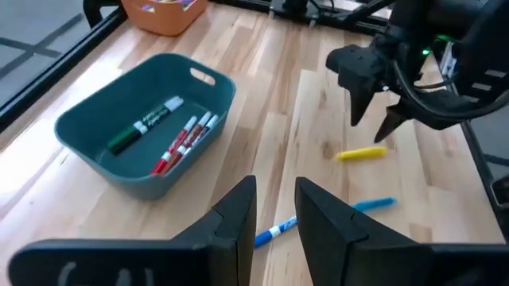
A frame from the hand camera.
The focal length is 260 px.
**Question:** Would pulling the teal bin @ column 161, row 79 to the right bring it closer to the centre of the photo?
a: yes b: no
**Answer:** a

**Question:** Hooking the blue marker @ column 368, row 205 and towing it rightward across the picture would take it which way, away from the centre or toward the centre?
a: toward the centre b: away from the centre
**Answer:** b

